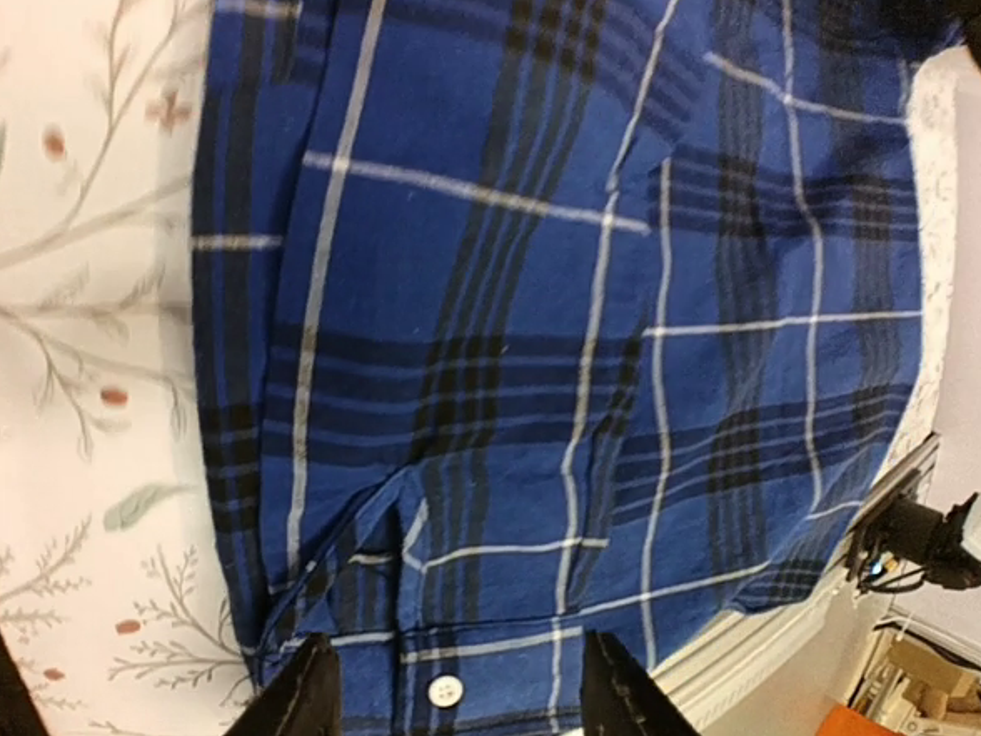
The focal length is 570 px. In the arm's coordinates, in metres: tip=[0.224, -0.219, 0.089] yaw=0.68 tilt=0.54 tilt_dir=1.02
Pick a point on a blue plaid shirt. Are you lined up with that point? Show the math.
Blue plaid shirt: pixel (559, 282)
Where the gripper would land: (325, 484)
Error right in the image ~ 0.085 m
Error up in the image ~ 0.054 m
Image right, in the arm's axes = (cos(yaw), sin(yaw)) = (cos(0.68), sin(0.68)) = (0.778, 0.629)
Image up, in the arm's axes = (-sin(yaw), cos(yaw)) = (-0.629, 0.778)
Move = error right * image right + error up * image up = 0.085 * (0.778, 0.629) + 0.054 * (-0.629, 0.778) = (0.032, 0.095) m
New position = tip + move = (0.224, -0.219) + (0.032, 0.095) = (0.256, -0.124) m
Length of the move = sqrt(0.032**2 + 0.095**2) = 0.100 m
Lined up (within 0.02 m)? 0.100 >= 0.02, so no
